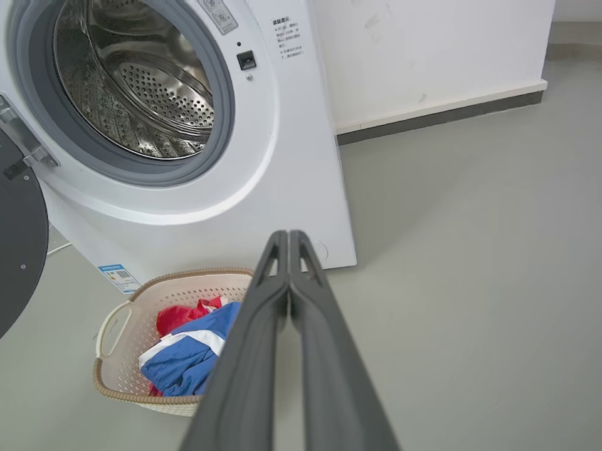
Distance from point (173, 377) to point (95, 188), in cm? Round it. 38cm
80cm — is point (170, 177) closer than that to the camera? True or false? True
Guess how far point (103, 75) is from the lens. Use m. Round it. 0.76m
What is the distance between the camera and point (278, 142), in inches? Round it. 19in
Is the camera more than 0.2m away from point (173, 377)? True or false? True
